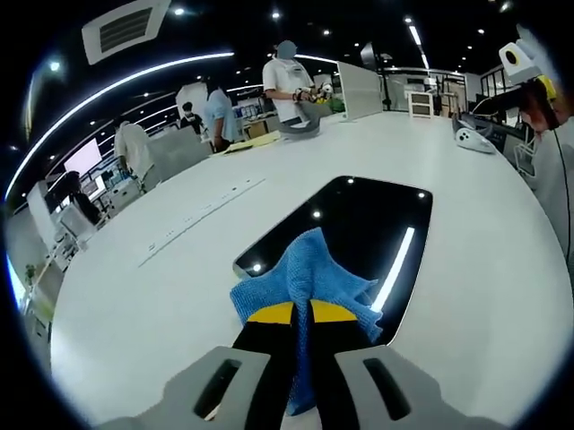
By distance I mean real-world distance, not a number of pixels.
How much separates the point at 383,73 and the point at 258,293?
7.134 ft

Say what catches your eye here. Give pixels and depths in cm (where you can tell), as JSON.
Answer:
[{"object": "white table", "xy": [161, 296], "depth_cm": 16.1}, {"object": "blue cleaning cloth", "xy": [305, 278], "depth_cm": 12.9}, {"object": "flat dark mirror", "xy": [368, 233]}]

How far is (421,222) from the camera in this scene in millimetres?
173

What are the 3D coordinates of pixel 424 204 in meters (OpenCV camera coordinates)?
(0.157, -0.019, 0.197)

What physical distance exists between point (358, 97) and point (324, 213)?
3.639 ft

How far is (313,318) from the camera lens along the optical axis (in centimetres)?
8.5

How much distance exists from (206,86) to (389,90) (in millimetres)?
2063

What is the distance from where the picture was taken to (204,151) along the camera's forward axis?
140.2 cm

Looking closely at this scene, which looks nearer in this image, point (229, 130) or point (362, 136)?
point (362, 136)

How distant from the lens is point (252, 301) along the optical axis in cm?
11.7

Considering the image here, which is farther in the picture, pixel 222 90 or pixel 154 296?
pixel 222 90

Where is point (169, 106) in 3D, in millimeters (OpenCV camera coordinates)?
(-4199, -3703, 4264)

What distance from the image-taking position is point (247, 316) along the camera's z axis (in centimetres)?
11.2

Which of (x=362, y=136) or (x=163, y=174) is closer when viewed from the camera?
(x=362, y=136)

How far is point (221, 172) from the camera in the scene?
1.679ft

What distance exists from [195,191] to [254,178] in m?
0.17

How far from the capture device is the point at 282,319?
3.23 inches

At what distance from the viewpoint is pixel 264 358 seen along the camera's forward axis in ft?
0.17
